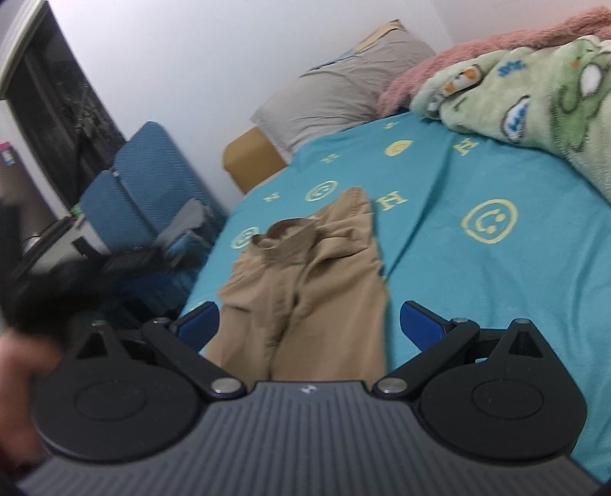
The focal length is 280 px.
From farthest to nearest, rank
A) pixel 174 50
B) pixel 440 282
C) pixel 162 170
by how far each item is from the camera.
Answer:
pixel 162 170 > pixel 174 50 > pixel 440 282

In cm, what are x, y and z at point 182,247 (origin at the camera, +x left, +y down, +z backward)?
(45.6, 3.1, -93.0)

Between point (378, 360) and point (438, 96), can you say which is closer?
point (378, 360)

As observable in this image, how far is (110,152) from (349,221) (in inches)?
59.85

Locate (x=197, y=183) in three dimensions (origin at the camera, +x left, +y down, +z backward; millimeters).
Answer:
(524, -253, -1216)

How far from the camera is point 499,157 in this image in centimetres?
35.1

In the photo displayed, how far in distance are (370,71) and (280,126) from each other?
1.164ft

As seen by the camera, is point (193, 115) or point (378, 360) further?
point (193, 115)

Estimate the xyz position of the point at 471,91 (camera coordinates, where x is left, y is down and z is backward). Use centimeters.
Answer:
(-29.5, -27.3, -41.8)

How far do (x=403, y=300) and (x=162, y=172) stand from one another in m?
1.25

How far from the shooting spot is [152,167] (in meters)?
1.16

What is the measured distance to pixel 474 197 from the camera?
338mm

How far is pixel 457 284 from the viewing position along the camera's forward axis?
0.25m

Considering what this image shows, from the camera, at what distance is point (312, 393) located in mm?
55

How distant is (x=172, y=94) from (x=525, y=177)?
4.203 feet

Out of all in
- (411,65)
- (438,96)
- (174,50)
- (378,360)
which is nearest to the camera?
(378,360)

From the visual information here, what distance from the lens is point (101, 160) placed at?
126.8 cm

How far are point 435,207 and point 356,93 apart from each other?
61.4 centimetres

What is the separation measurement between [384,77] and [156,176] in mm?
1062

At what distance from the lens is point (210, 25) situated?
871 millimetres

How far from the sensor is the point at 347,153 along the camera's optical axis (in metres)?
0.71

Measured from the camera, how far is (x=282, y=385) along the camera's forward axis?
0.187ft

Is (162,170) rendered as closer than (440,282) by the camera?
No
